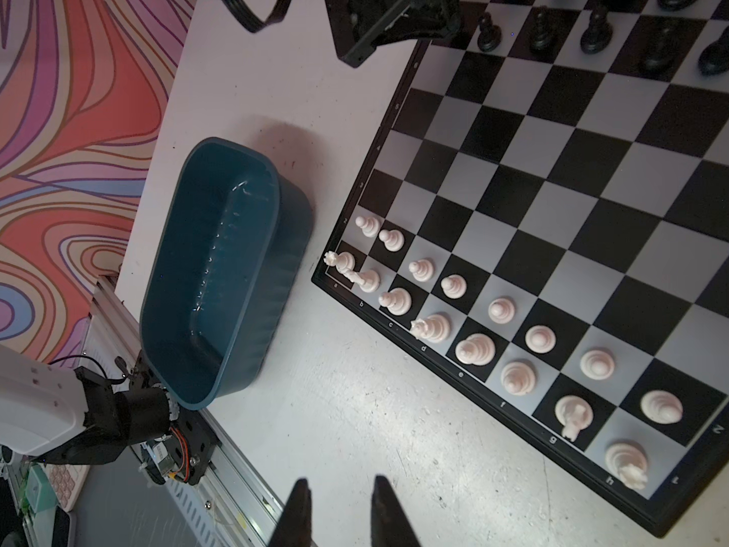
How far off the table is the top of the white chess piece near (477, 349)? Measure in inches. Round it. 2 inches
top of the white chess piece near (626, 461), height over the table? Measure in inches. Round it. 2 inches
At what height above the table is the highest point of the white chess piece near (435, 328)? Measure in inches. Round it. 2 inches
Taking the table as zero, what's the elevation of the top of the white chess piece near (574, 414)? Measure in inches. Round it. 2 inches
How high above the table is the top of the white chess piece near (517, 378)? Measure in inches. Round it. 2 inches
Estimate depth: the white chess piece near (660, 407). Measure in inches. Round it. 7 inches
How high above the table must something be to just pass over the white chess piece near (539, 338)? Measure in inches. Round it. 1 inch
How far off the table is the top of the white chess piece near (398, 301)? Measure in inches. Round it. 2 inches
